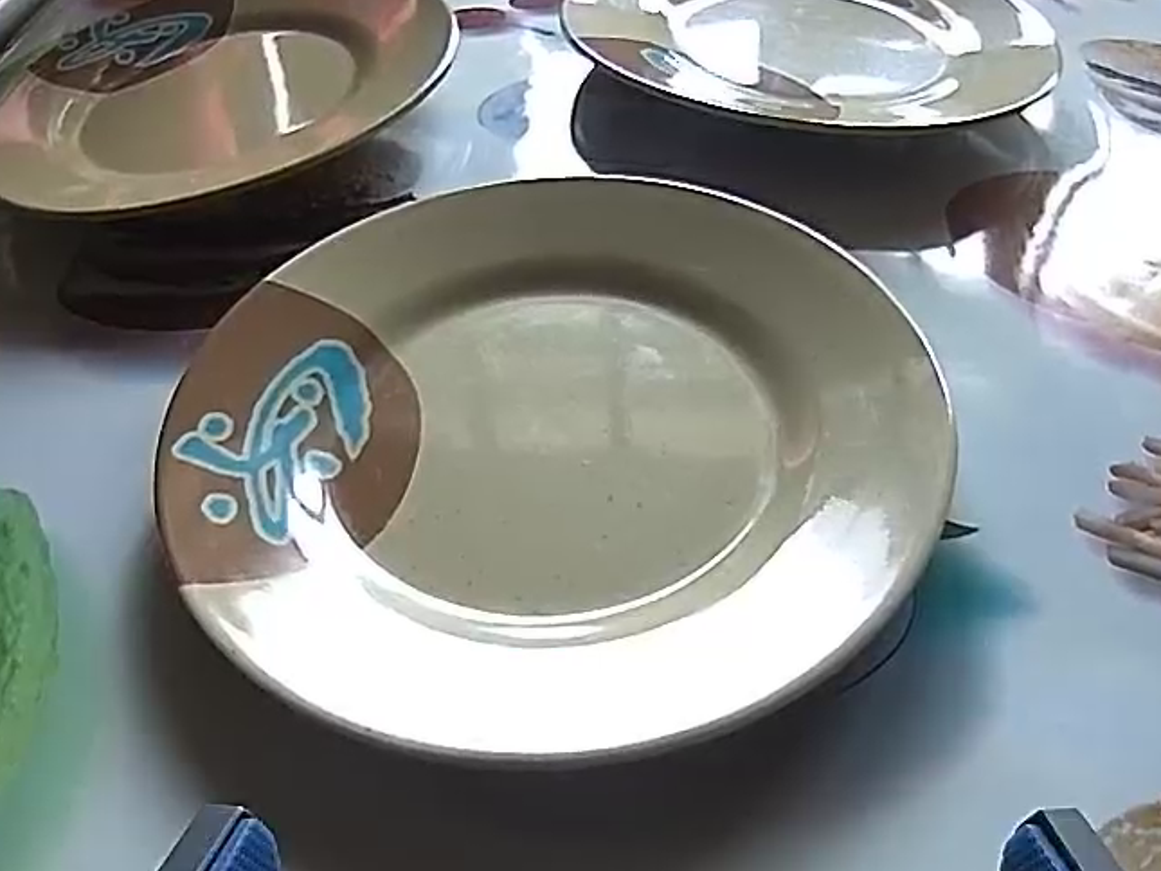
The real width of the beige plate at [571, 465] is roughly 145 millimetres.
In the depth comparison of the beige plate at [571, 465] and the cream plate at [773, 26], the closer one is the beige plate.
